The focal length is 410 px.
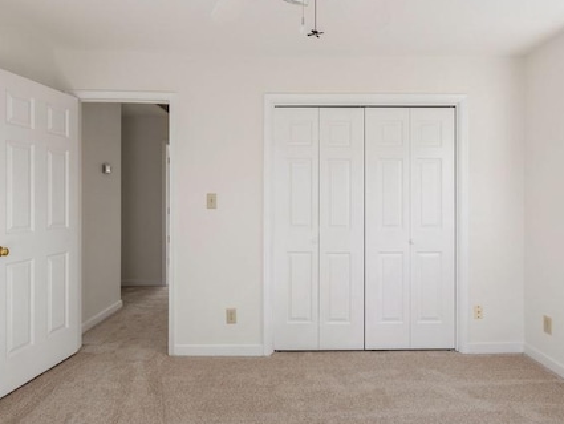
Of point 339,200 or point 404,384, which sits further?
point 339,200

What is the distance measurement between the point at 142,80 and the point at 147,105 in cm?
199

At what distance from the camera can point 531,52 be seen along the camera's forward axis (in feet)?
9.90

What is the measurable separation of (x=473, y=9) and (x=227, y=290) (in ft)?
8.29

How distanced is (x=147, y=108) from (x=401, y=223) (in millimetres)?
3597

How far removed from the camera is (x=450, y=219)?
126 inches

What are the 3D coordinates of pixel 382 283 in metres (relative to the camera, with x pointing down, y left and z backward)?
(0.57, -0.81, -3.24)

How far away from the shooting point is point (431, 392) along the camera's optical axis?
8.17ft

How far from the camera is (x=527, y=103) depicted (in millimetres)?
3097

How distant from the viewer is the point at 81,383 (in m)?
2.71

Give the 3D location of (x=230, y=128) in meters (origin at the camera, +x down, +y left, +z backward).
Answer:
(-0.65, 0.40, -3.19)

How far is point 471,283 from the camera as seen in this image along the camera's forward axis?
3.17 m

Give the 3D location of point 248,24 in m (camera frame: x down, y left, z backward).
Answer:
(-1.20, 0.21, -2.63)

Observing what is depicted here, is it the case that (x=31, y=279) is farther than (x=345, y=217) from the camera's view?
No

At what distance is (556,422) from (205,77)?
317 centimetres

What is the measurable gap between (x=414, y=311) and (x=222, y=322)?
1532 mm

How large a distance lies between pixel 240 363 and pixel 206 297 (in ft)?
1.85

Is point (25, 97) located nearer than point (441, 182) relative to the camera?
Yes

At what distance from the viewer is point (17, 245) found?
101 inches

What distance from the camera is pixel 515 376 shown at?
2704 millimetres

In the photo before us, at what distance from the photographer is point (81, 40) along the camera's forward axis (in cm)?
297
